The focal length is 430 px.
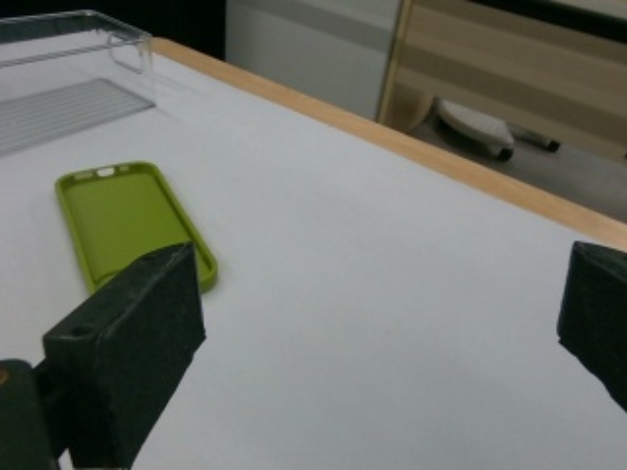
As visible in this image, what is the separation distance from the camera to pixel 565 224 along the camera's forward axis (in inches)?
16.92

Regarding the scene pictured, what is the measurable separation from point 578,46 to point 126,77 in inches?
49.14

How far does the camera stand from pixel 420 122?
2.031 meters

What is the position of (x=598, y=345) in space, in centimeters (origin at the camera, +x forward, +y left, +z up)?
(7.9, -5.6, -2.2)

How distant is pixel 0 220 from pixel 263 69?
163.6 centimetres

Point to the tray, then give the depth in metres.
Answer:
(28, 89), 0.363 metres

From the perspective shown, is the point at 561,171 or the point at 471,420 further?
the point at 561,171

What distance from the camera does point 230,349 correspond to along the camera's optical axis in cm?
25.2

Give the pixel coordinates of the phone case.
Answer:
(128, 220)

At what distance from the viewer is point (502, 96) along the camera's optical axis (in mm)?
1358

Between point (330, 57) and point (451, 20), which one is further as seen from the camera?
point (330, 57)

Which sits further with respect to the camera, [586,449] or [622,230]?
[622,230]

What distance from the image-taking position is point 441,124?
205.2 cm

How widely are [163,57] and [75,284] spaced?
427mm

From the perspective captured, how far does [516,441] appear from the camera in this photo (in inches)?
8.82

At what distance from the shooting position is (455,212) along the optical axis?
1.272 ft

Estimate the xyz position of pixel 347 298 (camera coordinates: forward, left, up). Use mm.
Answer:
(293, -24, -44)

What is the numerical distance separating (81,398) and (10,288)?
25.2 centimetres

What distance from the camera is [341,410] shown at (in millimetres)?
229
